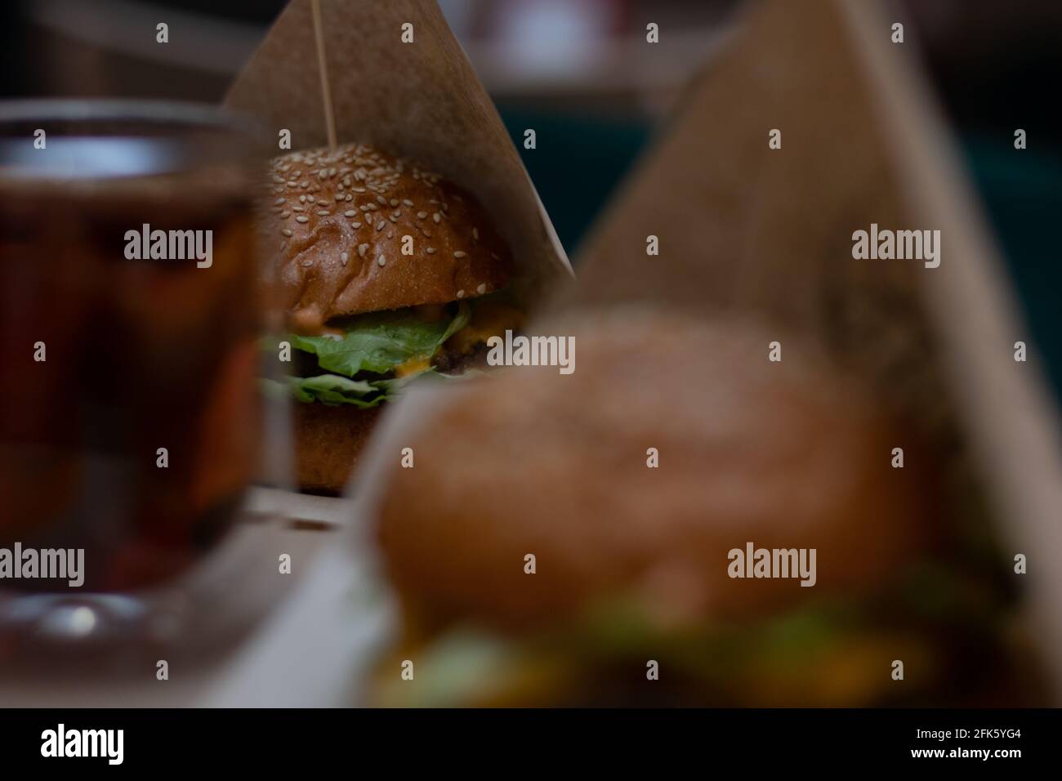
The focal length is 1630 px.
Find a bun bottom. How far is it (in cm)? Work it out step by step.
Position in the image: (329, 444)
Endpoints: (307, 491), (349, 405)
Size in pixels = √((349 - 307)² + (491 - 405)²) = 96 px
Real size ≈ 3.1 cm
Distance = focal length × real size / size in pixels = 1630 × 3.1 / 96 = 52.6 cm
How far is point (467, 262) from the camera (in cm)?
55.4
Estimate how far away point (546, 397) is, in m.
0.37
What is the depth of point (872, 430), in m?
0.36
